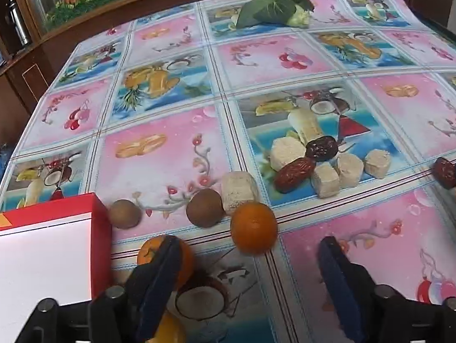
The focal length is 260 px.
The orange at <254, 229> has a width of 2.7 cm.
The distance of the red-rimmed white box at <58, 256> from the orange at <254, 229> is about 15.8 cm.
